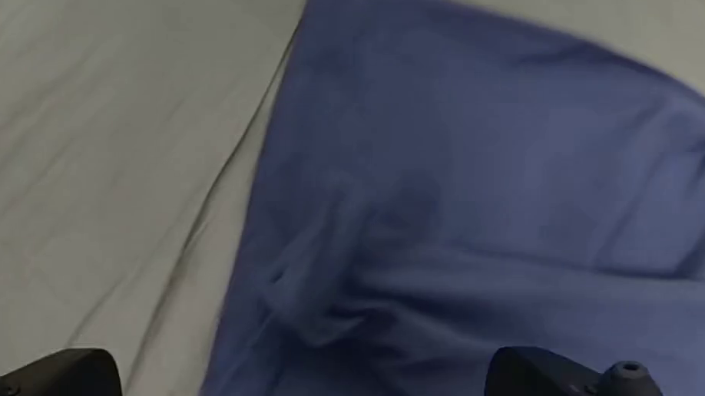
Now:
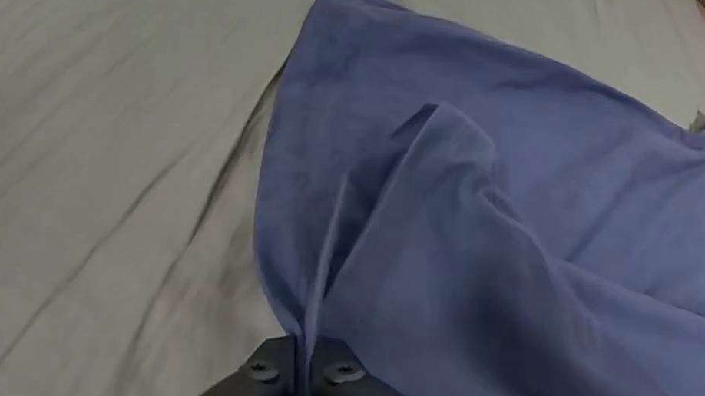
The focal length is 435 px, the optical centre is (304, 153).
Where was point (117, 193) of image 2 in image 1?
[50, 332]
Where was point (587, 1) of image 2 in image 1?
out of view
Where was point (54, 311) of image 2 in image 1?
out of view
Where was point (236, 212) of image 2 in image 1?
[178, 351]
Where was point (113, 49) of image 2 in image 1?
[42, 148]
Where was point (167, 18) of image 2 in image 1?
[101, 99]
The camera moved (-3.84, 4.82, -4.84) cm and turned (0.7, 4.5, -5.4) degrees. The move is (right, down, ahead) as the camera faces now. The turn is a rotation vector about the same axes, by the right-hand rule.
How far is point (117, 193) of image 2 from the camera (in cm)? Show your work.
In image 1: (50, 332)
Lens distortion: too large to triangulate
Depth by eye ≈ 19.4 cm
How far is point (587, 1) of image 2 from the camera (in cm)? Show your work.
In image 1: out of view, so can't triangulate
Depth by eye ≈ 45.5 cm
